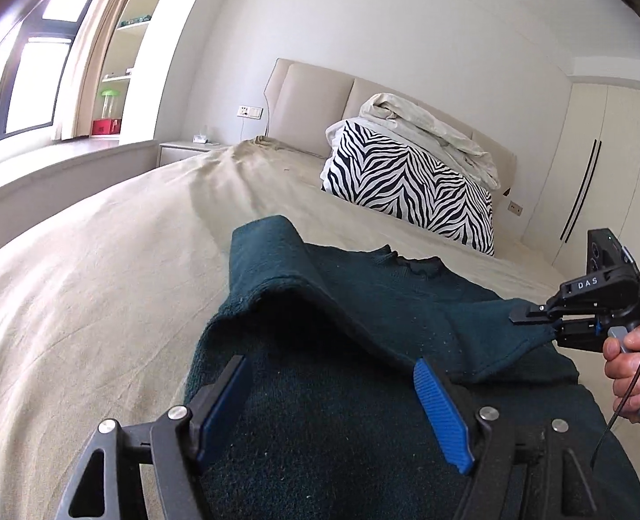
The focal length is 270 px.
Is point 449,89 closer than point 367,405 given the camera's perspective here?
No

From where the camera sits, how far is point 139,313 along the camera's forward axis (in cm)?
16.1

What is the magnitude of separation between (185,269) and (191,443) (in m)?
0.191

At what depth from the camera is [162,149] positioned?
4.347ft

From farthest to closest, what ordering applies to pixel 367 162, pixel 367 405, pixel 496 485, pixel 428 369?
pixel 367 162 > pixel 367 405 > pixel 428 369 > pixel 496 485

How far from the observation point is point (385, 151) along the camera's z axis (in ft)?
2.351

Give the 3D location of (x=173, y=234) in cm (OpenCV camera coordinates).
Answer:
(-16.0, -3.1, 26.8)

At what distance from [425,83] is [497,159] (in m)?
0.729

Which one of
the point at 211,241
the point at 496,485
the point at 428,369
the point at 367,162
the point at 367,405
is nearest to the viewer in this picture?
the point at 496,485

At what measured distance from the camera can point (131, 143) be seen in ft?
3.559

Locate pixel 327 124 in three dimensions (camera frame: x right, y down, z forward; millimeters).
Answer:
(36, -810, 1478)

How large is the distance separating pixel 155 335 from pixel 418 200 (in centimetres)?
70.9

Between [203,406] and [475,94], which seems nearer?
[203,406]

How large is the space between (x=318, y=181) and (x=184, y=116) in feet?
4.714

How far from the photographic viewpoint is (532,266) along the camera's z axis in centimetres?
76.7

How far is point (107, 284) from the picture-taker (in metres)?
0.171

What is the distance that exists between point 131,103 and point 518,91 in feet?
8.853

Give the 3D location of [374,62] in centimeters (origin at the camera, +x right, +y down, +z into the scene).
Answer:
(32.7, -129.5, 140.0)

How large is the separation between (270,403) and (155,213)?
29.0cm

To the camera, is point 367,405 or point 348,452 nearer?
point 348,452

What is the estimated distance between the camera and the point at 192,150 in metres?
1.330

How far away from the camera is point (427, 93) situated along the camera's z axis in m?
1.465

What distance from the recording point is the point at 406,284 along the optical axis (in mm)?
316
